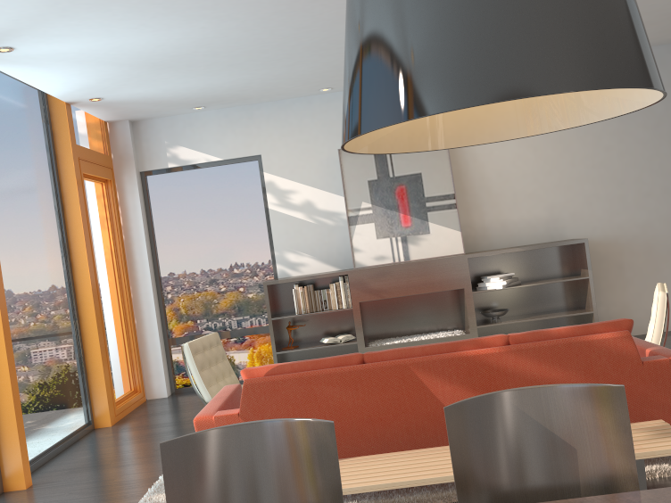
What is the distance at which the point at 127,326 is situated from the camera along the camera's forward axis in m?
8.70

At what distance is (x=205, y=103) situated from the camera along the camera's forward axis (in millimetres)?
8553

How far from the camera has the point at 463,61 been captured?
1.18 metres

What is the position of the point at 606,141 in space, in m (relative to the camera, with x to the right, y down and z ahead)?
(3.00, -1.22, 8.83)

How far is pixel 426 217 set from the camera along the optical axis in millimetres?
8608

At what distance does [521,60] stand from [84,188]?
281 inches

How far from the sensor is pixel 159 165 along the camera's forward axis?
8978mm

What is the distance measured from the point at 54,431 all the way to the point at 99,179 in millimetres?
2892

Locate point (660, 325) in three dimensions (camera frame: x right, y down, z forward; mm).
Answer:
(2204, 500, 5389)

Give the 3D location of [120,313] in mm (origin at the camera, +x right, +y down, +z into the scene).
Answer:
(-2369, 685, 8688)

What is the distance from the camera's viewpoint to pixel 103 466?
5.99 metres

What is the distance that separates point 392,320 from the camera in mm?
8252

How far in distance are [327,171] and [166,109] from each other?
1.88 m

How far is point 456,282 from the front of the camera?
8.21 m

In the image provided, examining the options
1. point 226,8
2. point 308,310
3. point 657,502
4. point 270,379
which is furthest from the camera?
point 308,310

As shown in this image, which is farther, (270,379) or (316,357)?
(316,357)

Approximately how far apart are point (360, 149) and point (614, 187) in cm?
789

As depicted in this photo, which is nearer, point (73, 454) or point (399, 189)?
point (73, 454)

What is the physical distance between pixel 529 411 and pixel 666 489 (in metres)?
0.39

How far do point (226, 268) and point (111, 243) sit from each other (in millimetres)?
1297

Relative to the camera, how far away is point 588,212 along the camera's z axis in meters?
8.84

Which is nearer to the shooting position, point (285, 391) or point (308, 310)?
point (285, 391)

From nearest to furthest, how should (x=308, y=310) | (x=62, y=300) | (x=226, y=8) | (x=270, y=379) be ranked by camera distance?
1. (x=270, y=379)
2. (x=226, y=8)
3. (x=62, y=300)
4. (x=308, y=310)
